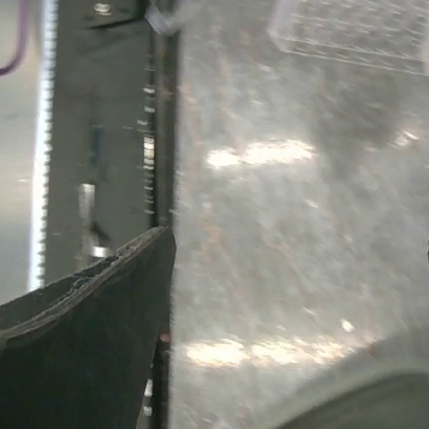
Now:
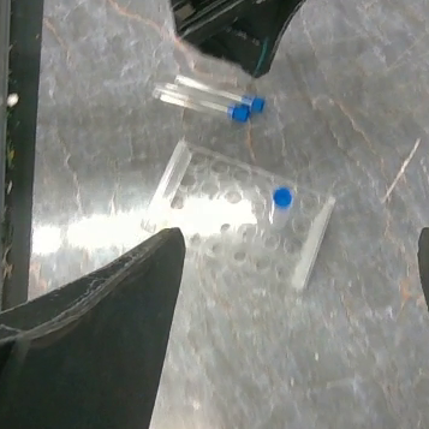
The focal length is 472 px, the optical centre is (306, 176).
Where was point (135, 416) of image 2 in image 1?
on the gripper
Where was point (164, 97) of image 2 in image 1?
out of view
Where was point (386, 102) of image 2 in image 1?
out of view
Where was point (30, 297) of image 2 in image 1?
[180, 111]
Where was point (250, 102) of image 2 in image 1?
out of view
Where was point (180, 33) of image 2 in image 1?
out of view
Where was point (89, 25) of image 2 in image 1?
out of view
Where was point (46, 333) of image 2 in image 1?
on the gripper
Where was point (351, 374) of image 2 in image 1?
out of view
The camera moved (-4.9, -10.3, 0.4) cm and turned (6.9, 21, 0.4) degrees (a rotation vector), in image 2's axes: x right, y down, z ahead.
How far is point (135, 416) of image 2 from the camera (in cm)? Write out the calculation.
Same point in image 1: it moves with the camera, so can't triangulate
Estimated depth ≈ 10.6 cm
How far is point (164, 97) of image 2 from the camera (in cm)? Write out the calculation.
Same point in image 1: out of view, so can't triangulate
Estimated depth ≈ 41.5 cm
